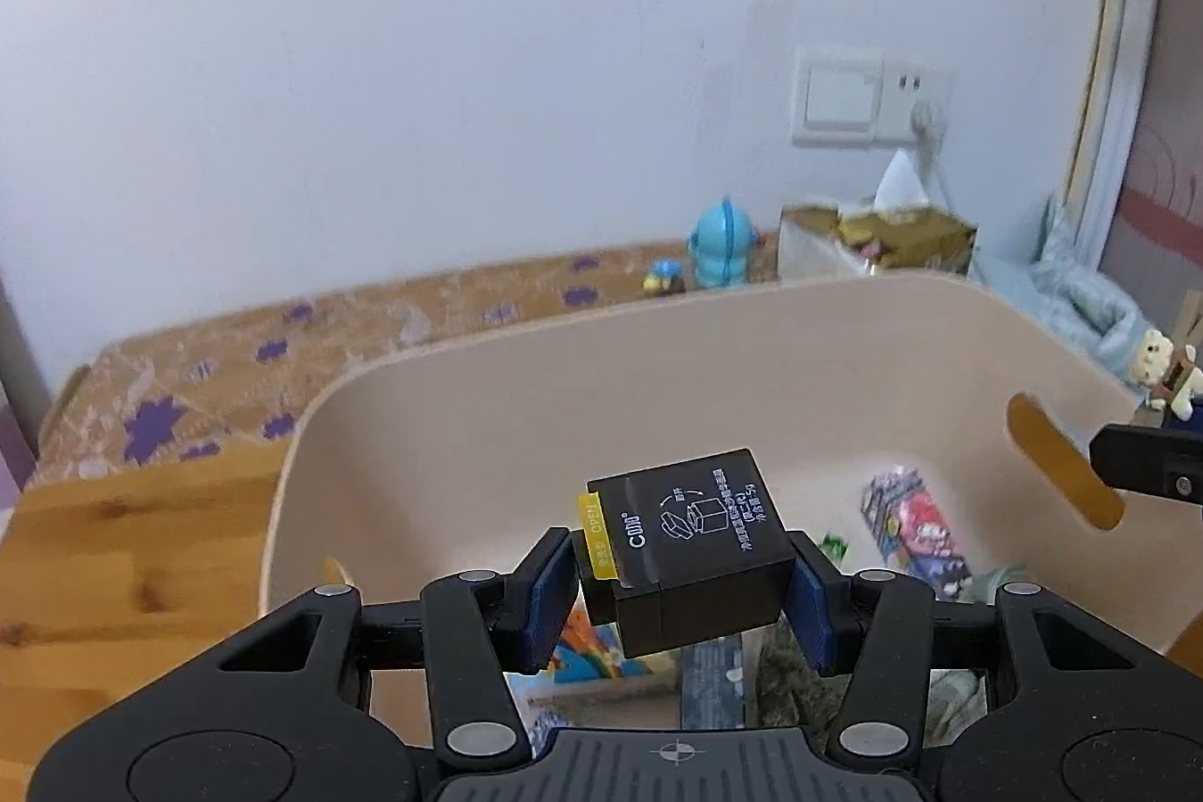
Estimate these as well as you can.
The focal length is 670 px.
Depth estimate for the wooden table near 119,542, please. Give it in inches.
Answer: The depth is 11.3 in.
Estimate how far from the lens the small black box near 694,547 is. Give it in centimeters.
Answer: It's about 13.1 cm away.
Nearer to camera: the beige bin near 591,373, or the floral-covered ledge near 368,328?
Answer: The beige bin is in front.
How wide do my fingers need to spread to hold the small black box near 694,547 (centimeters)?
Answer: I'd estimate 4.2 cm.
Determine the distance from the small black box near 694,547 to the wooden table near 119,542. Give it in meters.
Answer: ~0.381 m
